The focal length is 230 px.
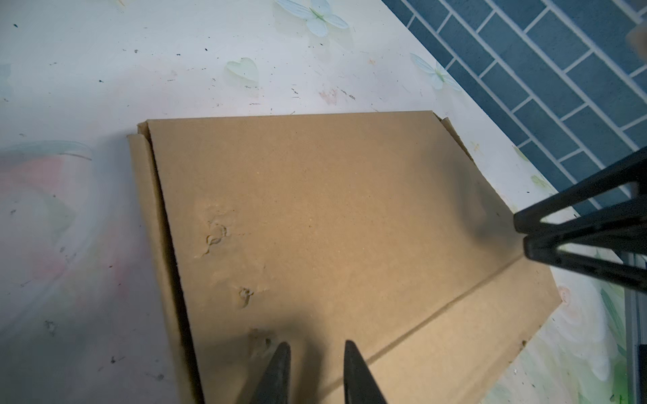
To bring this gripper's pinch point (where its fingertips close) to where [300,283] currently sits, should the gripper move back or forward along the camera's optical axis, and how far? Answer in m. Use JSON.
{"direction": "forward", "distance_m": 0.027}

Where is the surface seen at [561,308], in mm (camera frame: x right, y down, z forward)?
(317, 104, 289)

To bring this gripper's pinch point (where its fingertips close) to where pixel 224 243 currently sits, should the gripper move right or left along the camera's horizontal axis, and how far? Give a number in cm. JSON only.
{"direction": "left", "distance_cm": 4.6}

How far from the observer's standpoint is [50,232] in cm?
13.9

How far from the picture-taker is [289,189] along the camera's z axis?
0.146m

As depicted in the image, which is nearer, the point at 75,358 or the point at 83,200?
the point at 75,358

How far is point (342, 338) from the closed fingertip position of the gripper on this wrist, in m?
0.027

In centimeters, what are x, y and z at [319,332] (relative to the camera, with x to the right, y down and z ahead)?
(0.3, 5.2, 11.4)

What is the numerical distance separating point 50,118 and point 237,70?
15.8 cm

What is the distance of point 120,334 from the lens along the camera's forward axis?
13.3 cm

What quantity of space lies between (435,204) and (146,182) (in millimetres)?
200

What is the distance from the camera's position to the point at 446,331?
0.460 ft

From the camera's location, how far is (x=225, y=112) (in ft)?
0.720

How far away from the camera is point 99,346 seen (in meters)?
0.128

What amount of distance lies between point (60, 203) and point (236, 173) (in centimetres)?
11.8

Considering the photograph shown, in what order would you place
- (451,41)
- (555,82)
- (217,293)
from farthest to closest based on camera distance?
(451,41), (555,82), (217,293)

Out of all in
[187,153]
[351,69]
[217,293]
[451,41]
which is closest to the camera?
[217,293]

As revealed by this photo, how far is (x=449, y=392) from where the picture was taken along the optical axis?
12.8cm

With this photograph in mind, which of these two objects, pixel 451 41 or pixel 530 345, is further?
pixel 451 41

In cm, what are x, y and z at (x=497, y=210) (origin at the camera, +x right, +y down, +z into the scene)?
(17.1, -0.9, 21.2)

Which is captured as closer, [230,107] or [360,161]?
[360,161]

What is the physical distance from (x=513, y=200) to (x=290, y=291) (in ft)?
1.305

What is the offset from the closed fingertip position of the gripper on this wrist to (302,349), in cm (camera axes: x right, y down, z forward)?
(-0.5, 0.6, 1.4)

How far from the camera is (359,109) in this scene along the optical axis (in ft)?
0.972

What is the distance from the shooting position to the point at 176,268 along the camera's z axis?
0.112 m

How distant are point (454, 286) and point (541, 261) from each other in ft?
0.185

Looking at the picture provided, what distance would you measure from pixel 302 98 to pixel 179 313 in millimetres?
242
